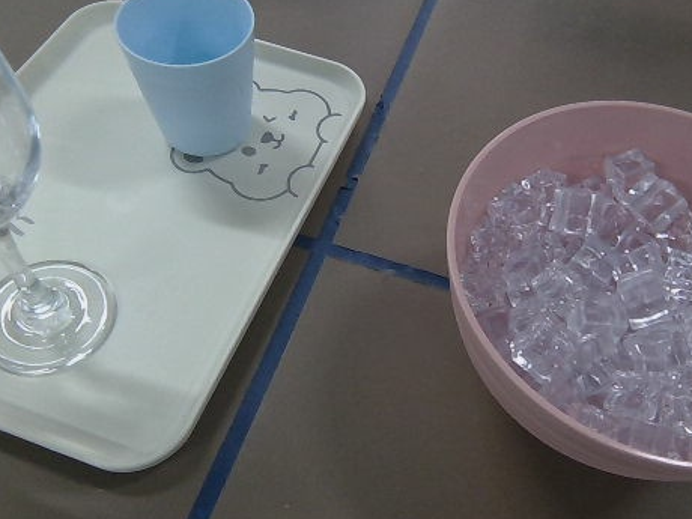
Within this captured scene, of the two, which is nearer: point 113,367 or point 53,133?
point 113,367

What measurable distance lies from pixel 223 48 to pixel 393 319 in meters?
0.197

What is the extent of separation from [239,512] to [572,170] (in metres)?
0.252

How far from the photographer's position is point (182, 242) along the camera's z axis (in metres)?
0.424

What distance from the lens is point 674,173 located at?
1.249ft

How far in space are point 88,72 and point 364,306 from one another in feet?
0.859

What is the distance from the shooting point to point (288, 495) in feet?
1.117

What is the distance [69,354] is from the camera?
0.378 m

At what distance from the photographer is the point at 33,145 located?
0.285 m

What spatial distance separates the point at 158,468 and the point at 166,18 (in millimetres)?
261

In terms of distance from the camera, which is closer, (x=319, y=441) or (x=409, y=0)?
(x=319, y=441)

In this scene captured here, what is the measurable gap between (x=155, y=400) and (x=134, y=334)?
0.042 metres

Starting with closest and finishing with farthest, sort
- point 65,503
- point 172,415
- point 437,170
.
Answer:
point 65,503 < point 172,415 < point 437,170

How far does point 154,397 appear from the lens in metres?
0.367

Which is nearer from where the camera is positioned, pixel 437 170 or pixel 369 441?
pixel 369 441

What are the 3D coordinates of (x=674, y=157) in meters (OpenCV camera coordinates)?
(0.180, -0.056, 0.375)

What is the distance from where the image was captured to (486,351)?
0.283 m

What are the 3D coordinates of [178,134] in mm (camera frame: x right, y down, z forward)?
(-102, -76, 441)

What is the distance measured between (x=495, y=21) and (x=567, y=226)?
0.832ft

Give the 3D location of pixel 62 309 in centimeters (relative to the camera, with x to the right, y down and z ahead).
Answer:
(-15.3, 2.7, 38.9)

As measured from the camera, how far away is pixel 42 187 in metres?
0.444

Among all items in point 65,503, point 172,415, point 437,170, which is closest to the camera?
point 65,503

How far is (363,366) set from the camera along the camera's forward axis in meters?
0.381
